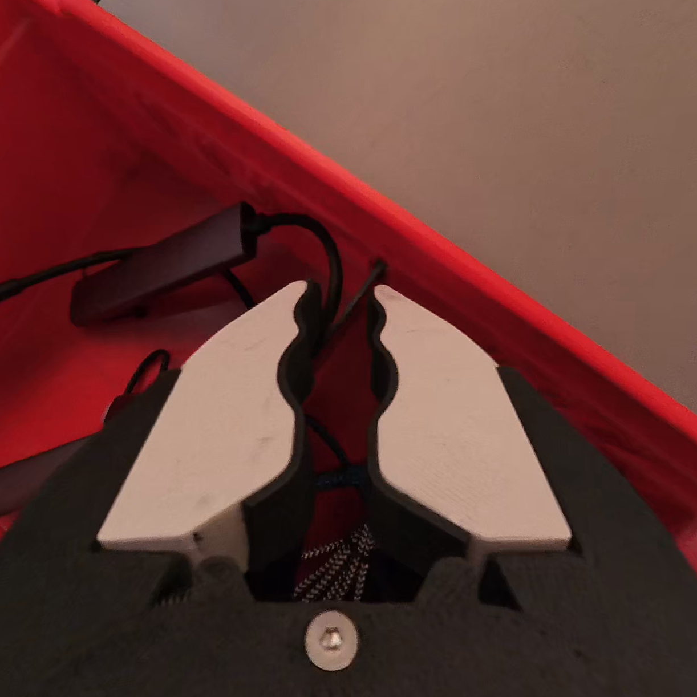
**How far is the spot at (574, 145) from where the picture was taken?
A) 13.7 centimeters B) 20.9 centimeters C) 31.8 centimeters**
B

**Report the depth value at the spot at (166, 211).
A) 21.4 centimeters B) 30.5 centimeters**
A

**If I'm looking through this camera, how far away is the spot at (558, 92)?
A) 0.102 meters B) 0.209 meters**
B

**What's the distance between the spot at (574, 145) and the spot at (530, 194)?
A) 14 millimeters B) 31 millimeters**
B

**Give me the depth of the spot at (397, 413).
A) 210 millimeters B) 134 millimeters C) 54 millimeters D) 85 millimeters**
D

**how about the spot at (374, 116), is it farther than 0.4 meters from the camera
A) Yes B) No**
B

